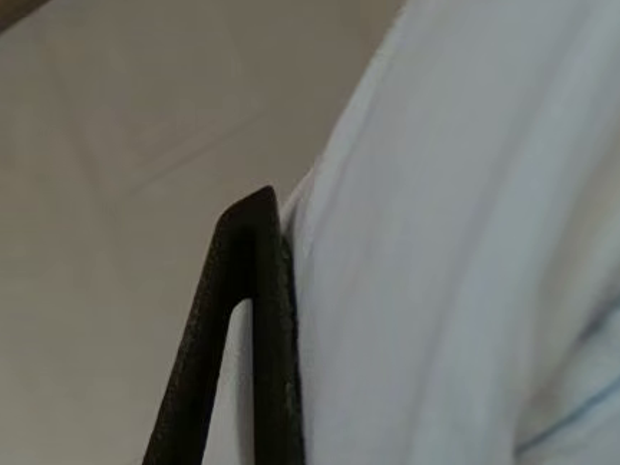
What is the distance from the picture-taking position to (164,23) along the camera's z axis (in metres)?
0.905

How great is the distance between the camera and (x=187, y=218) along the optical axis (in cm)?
83.7

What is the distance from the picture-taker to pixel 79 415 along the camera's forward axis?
32.13 inches

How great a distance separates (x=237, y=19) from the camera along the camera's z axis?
2.874 feet
